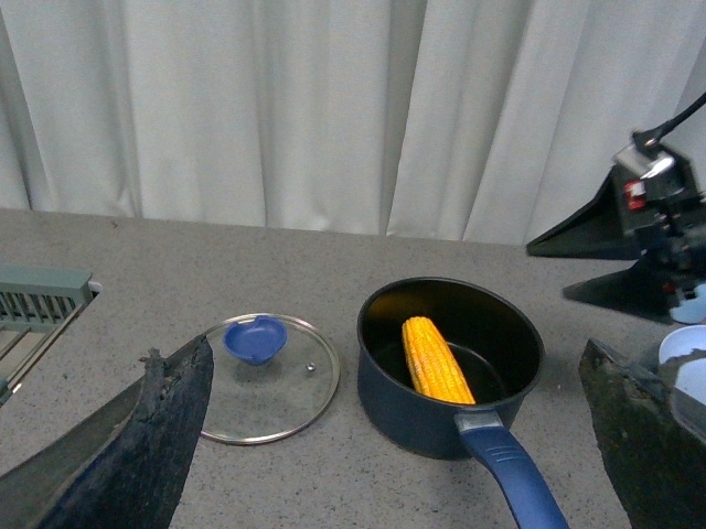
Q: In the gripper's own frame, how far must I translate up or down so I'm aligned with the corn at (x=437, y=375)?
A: Down: 20.7 cm.
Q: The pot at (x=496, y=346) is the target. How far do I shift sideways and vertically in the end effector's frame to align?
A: Right: 14.1 cm, down: 23.0 cm.
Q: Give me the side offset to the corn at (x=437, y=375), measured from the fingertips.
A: Right: 6.5 cm.
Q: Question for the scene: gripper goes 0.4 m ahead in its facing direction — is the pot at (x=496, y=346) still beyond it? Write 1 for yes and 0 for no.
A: 0
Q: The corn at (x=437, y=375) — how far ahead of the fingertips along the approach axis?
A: Approximately 21.2 cm.
